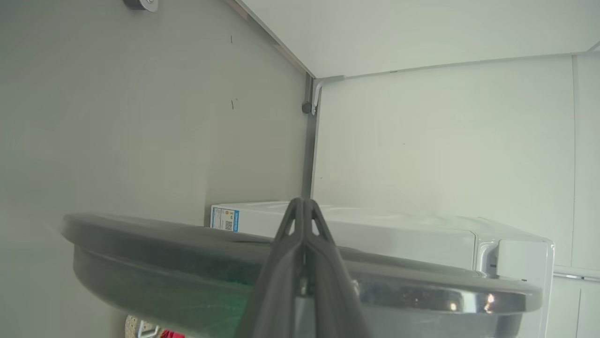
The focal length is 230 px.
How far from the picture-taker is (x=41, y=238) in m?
0.367
